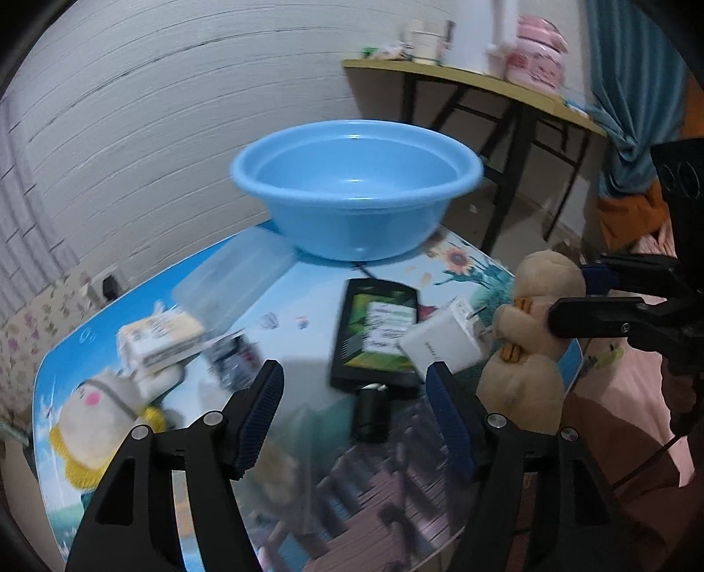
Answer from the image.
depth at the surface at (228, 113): 50.3 cm
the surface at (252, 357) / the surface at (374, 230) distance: 13.4 cm
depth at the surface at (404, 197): 17.0 cm
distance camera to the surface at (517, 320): 10.7 cm
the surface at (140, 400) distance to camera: 13.0 cm
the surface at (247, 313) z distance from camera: 22.2 cm
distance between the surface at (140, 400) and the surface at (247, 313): 12.0 cm
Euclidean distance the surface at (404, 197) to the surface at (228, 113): 61.2 cm
